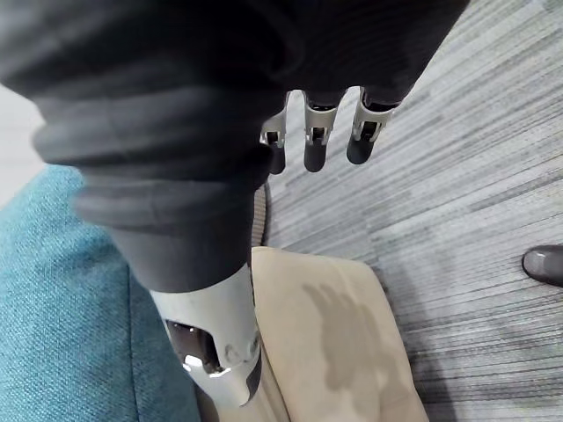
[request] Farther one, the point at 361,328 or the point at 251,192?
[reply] The point at 361,328
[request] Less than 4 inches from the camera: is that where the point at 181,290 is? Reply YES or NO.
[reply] YES
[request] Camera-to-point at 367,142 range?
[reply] 6.2 inches
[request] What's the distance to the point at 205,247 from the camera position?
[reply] 2.4 inches
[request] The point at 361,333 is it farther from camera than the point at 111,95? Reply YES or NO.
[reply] YES
